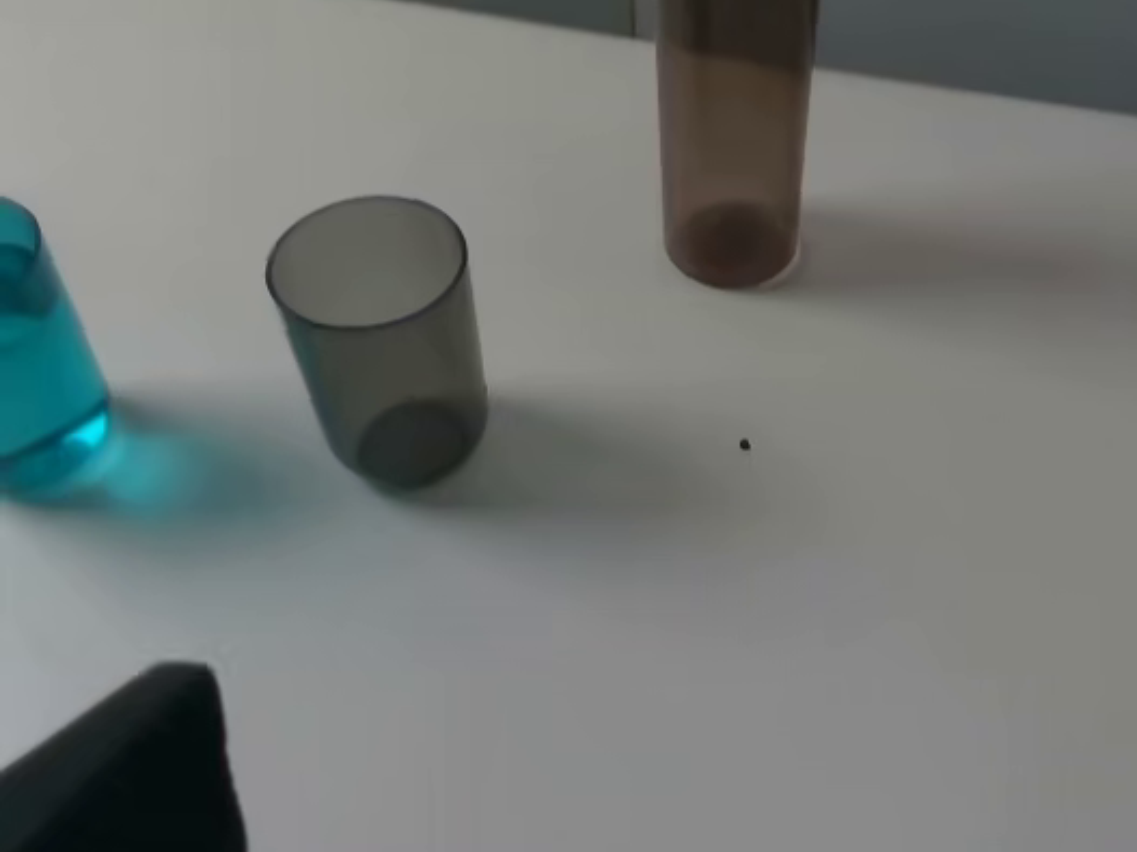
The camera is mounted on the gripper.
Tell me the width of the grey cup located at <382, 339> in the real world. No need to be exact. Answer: 6 centimeters
